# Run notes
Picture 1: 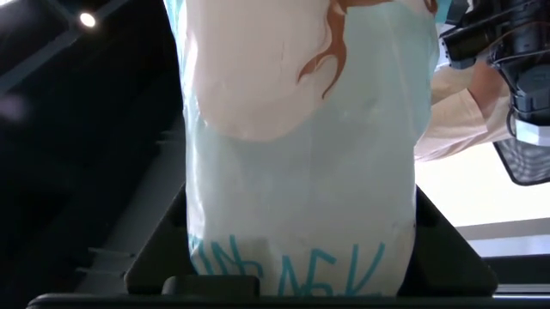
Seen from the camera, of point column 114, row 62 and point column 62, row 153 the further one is point column 114, row 62.
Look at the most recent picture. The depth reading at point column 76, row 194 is 3.1m.
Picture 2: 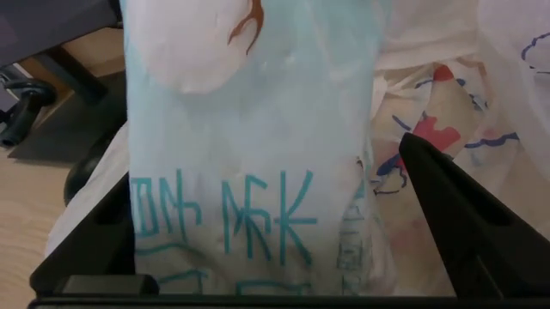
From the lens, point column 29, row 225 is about 0.3m away.
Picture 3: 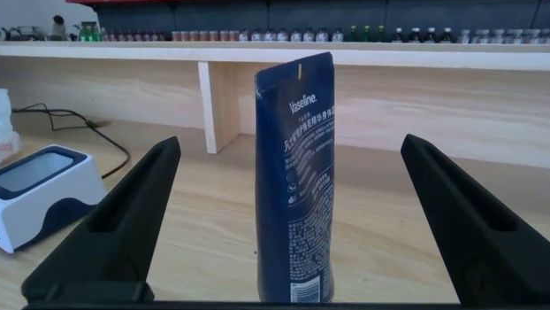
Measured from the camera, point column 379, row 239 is 0.3m away.
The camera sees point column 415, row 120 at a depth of 0.5m.
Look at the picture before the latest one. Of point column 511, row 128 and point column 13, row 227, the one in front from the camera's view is point column 511, row 128.
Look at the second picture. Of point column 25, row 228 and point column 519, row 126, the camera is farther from point column 25, row 228.
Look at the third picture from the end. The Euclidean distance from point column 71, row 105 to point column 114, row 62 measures 0.8m.
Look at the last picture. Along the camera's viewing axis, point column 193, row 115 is 0.6m out.
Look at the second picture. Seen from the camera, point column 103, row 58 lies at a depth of 0.5m.
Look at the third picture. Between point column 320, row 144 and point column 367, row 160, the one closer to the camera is point column 320, row 144.
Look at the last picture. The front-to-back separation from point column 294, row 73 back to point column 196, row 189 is 0.3m.
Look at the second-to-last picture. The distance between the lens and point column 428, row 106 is 0.2m.
